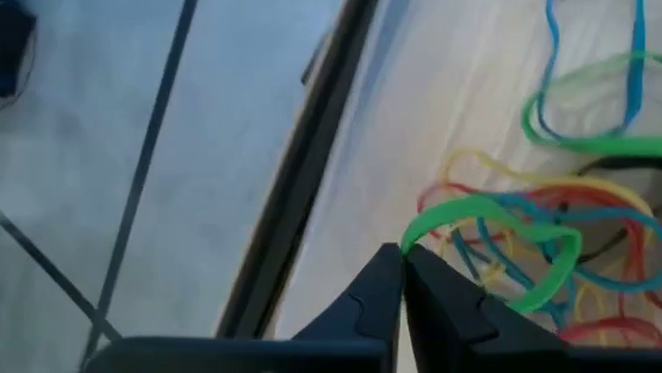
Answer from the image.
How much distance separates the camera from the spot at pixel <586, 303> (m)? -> Approximately 0.142 metres.
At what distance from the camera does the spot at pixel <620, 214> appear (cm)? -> Somewhere near 11.8 centimetres.
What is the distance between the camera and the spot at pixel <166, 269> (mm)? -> Estimated at 274 millimetres.
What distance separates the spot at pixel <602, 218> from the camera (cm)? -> I'd estimate 12.5 centimetres.
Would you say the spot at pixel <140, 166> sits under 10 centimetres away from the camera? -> No
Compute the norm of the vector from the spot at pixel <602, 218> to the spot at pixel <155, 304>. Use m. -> Around 0.279 metres.
